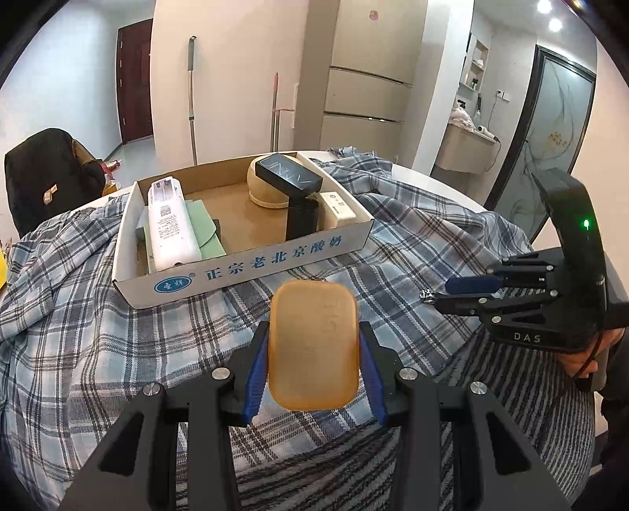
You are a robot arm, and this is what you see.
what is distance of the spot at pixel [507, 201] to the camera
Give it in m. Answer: 1.820 m or so.
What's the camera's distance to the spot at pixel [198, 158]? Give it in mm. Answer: Somewhere near 1336 mm.
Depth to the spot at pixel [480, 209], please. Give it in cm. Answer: It's 42.0 cm away.
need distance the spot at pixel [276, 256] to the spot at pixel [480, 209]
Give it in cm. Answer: Around 45.9 cm.
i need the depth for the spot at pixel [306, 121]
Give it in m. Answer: About 1.264 m from the camera.
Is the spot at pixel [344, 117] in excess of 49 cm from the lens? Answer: yes
